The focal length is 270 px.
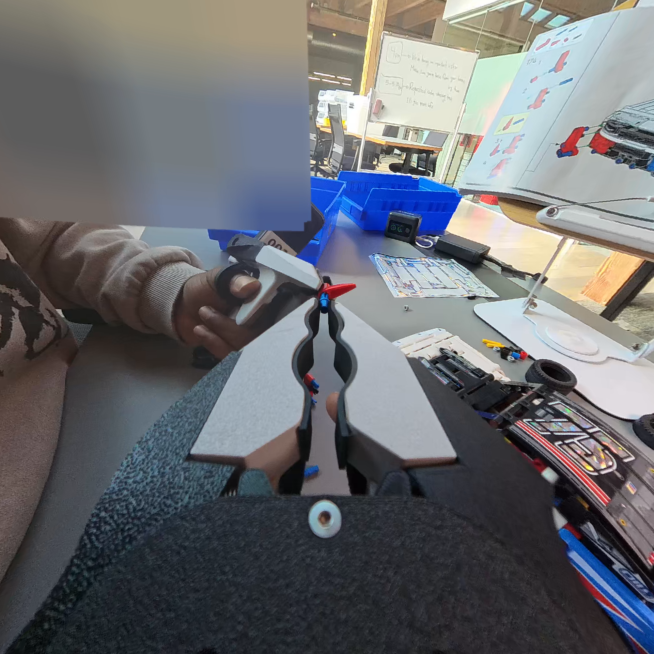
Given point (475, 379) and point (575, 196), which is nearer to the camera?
point (475, 379)

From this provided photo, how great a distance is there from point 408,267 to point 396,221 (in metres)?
0.167

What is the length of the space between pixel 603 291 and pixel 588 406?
2482 millimetres

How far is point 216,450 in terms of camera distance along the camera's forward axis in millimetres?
65

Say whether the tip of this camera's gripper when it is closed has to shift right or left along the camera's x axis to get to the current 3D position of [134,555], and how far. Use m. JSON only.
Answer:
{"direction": "left", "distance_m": 0.032}

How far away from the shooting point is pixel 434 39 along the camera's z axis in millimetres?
4672

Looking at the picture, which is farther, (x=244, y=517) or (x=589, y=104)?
(x=589, y=104)

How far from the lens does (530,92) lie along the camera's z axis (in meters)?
0.336

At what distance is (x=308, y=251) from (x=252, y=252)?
0.286 metres

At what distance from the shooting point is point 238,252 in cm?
22.1

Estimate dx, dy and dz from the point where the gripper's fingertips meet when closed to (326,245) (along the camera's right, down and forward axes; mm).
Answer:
(-1, -164, 446)

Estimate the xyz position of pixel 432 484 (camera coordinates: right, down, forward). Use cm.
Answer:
(2.2, 3.4, 5.8)

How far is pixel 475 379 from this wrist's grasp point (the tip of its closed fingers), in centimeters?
17.2

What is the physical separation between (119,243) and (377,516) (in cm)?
34.5

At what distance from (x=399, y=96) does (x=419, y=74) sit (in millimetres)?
220

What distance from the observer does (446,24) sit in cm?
454.2

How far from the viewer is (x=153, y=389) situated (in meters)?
0.263

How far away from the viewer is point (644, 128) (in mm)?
272

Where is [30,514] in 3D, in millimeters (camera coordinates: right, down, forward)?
(-191, 121, 177)

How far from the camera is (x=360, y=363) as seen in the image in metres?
0.091

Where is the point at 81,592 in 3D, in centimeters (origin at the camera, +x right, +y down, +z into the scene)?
(-3.9, 4.3, 4.4)

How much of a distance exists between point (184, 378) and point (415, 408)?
0.264 m

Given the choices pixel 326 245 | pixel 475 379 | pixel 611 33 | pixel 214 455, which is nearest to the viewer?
pixel 214 455

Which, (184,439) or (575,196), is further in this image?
(575,196)

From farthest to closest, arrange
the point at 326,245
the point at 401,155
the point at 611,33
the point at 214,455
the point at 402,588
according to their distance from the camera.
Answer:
the point at 401,155 > the point at 326,245 > the point at 611,33 > the point at 214,455 > the point at 402,588

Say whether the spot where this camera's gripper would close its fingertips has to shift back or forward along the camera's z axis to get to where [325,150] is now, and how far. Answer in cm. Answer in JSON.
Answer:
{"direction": "forward", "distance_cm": 431.3}

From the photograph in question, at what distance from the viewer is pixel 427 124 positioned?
8.897ft
